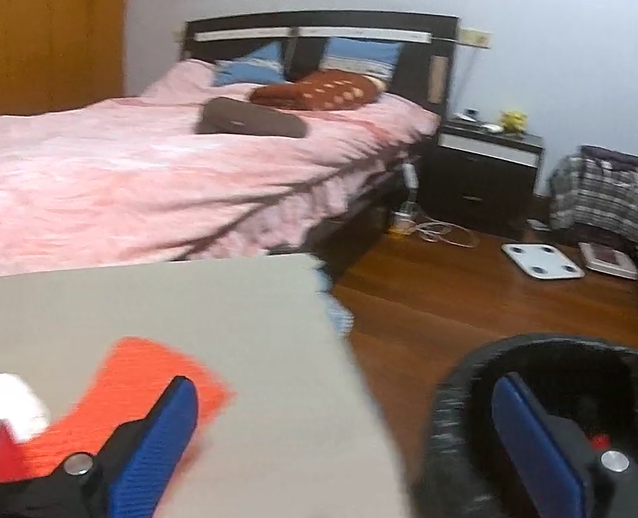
(1) How much distance separates the camera from the beige flat-topped table at (91, 317), in feet? Leave out the unit.
Solution: 1.2
